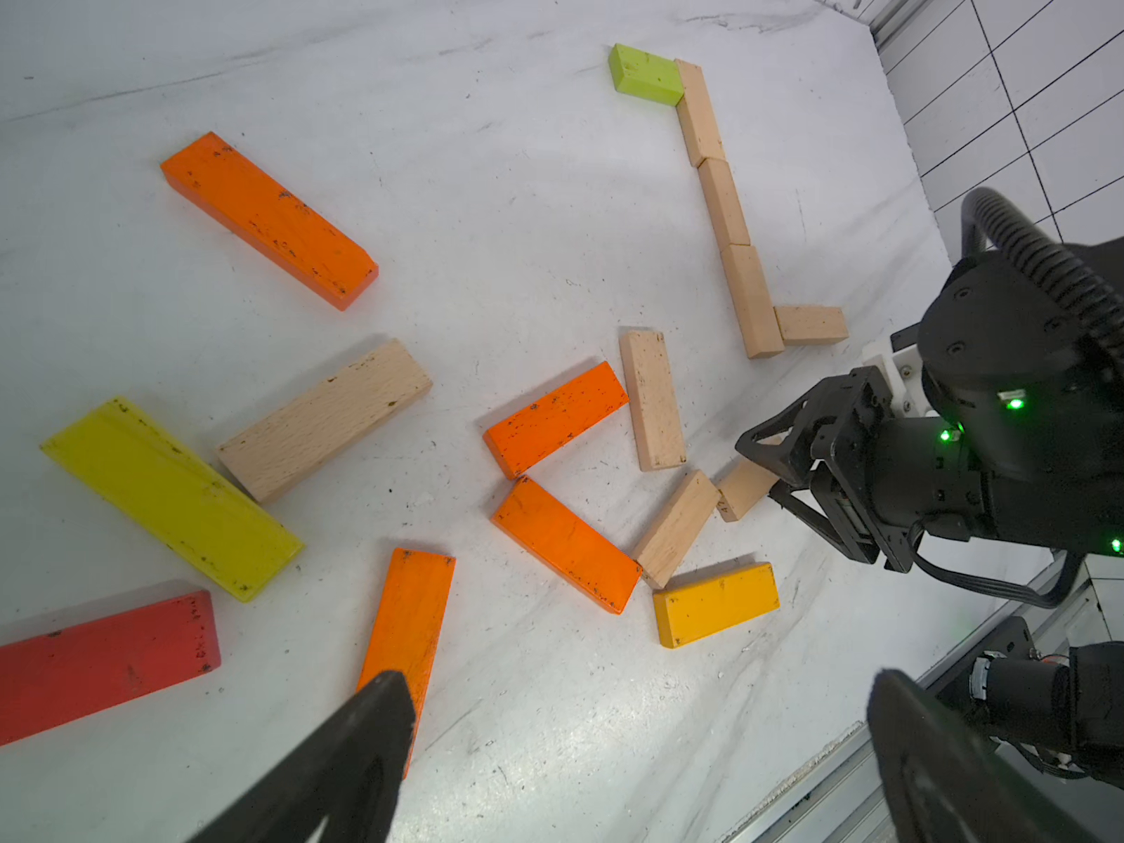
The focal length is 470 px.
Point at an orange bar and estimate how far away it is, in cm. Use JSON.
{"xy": [542, 428], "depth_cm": 27.2}
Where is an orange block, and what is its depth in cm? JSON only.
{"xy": [214, 177], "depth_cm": 22.1}
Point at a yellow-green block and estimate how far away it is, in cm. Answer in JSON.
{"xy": [116, 449], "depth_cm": 18.4}
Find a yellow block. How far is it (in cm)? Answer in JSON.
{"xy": [706, 607], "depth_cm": 29.7}
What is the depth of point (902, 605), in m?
0.41
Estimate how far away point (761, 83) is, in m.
0.48
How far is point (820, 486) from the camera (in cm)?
25.7
